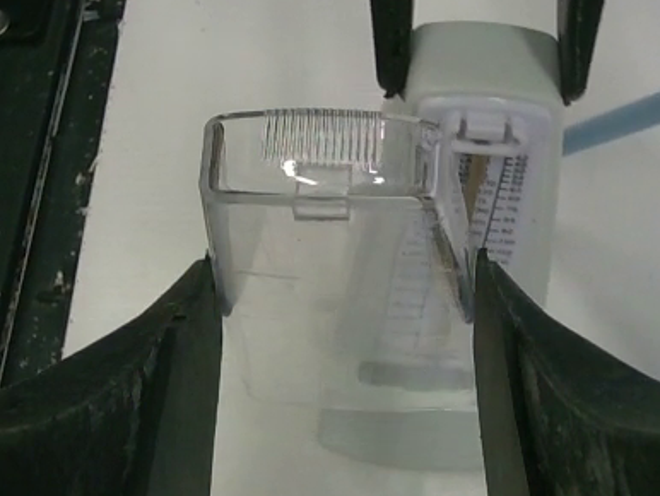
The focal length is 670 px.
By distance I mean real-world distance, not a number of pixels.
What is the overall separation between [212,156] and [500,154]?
0.269ft

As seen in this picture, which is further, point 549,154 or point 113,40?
point 113,40

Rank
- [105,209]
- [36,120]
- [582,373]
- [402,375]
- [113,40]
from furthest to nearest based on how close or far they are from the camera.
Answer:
[113,40], [36,120], [105,209], [402,375], [582,373]

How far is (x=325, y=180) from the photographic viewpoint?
104mm

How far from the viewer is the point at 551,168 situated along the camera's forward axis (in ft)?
0.543

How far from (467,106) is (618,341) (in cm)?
22.1

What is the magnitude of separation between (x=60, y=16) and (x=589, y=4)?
0.401 metres

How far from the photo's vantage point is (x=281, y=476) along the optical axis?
30.7 centimetres

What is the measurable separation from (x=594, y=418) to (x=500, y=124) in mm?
102

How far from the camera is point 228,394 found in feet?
1.066

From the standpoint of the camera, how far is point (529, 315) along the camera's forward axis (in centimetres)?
10.8

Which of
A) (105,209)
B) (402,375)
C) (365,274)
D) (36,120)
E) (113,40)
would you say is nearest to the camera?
(365,274)

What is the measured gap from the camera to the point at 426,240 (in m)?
0.118

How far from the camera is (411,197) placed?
0.352 ft

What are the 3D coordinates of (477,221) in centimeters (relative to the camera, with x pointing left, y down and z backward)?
(-3.9, -0.7, -17.5)

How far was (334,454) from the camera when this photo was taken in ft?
1.018

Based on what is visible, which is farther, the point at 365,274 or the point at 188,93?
the point at 188,93

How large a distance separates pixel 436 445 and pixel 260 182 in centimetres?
23.4

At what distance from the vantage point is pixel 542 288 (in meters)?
0.199

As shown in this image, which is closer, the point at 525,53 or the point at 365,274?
the point at 365,274

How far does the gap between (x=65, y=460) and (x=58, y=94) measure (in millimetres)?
401

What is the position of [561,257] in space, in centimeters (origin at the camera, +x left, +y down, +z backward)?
(-12.3, 0.5, -35.1)

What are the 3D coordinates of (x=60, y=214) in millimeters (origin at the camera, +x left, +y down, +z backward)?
(150, -19, -385)
